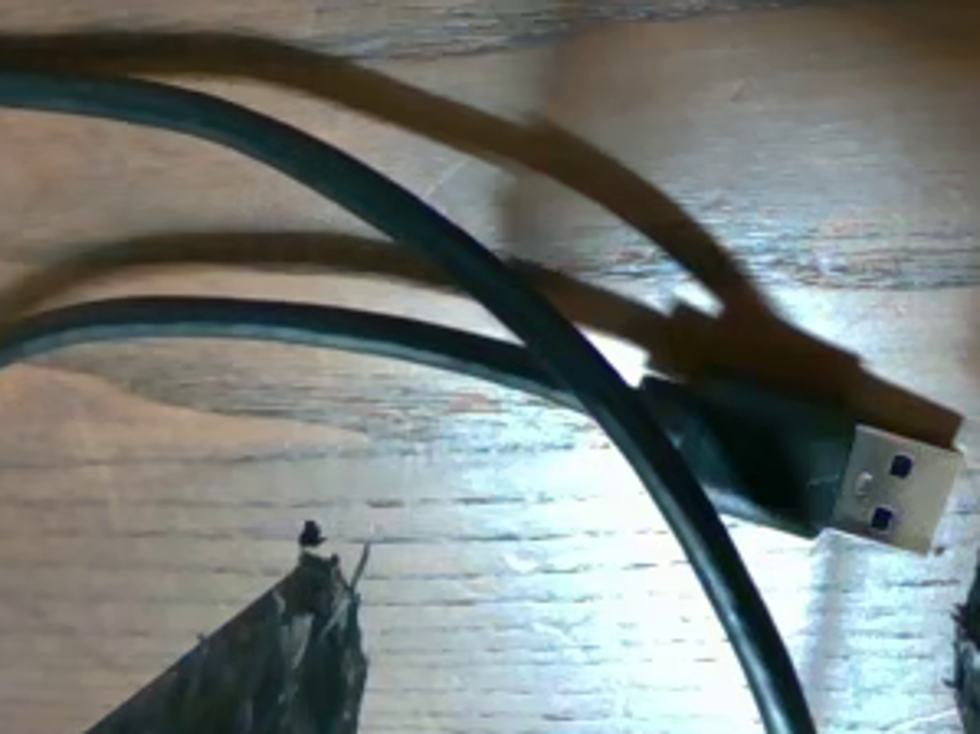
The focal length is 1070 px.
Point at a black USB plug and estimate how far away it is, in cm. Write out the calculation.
Location: (801, 470)
Edges: (669, 430), (944, 505)
Span in the image = sqrt((944 - 669)^2 + (505 - 430)^2) = 285 px
Physical span ≈ 3.2 cm
Distance = focal length * physical span / span in the image = 1070 * 3.2 / 285 = 12.0 cm
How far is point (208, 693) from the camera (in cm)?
7.3
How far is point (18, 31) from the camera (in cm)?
11.3
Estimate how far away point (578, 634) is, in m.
0.137
